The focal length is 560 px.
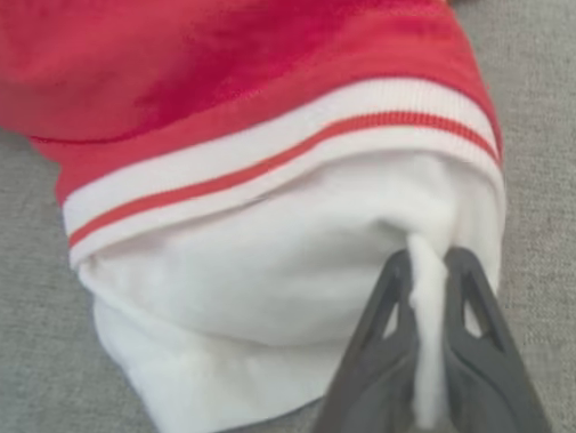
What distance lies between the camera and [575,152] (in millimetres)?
158

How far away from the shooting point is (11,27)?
0.504 feet

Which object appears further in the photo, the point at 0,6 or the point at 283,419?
the point at 0,6

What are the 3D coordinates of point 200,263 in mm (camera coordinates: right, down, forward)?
(-18, 10, 128)

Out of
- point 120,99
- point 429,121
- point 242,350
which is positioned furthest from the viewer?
point 120,99

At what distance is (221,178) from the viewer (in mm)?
132

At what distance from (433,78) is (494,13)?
0.12 metres

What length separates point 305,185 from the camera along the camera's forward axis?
0.12m

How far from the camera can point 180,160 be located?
0.14m

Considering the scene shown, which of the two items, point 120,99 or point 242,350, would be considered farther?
point 120,99

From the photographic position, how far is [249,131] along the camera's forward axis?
0.435 ft

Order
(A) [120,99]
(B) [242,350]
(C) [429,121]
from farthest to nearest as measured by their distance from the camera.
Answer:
(A) [120,99], (B) [242,350], (C) [429,121]

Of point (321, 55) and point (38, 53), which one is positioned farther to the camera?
point (38, 53)

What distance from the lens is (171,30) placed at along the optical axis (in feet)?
0.46

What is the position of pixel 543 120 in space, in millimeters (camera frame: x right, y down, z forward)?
(80, -32, 168)

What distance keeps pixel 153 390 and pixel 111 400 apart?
0.01m

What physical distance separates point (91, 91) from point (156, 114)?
1.5cm

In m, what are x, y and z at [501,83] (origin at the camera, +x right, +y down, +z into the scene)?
(0.071, -0.046, 0.181)

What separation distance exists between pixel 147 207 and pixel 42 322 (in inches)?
1.56

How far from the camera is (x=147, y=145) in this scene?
14.8 cm

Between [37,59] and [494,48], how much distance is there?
13.9 centimetres

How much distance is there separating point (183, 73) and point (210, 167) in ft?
0.08

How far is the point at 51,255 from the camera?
164 mm
